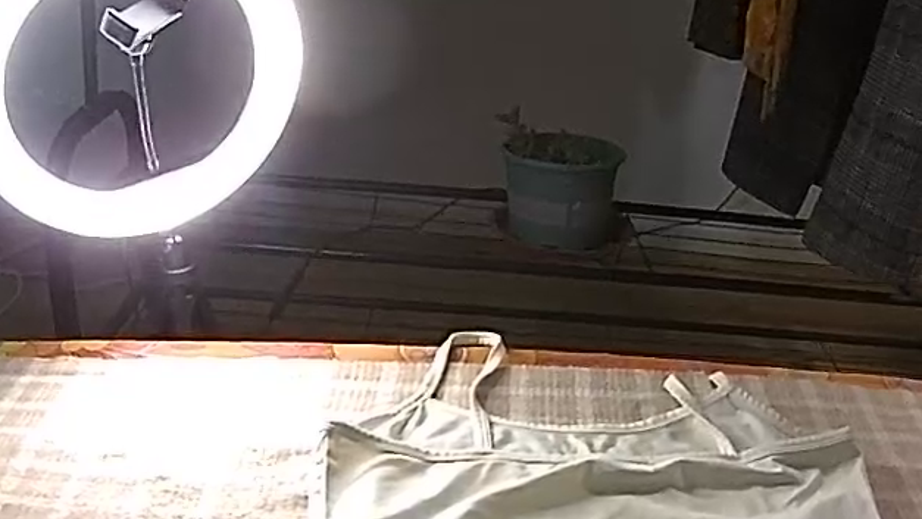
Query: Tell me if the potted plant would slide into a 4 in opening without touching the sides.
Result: No
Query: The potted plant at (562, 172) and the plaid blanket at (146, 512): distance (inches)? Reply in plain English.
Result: They're about 26.8 in apart.
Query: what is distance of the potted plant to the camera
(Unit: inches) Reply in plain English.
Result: It's roughly 40.7 in from the lens.
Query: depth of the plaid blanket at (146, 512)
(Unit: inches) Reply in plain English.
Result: Somewhere near 21.5 in.
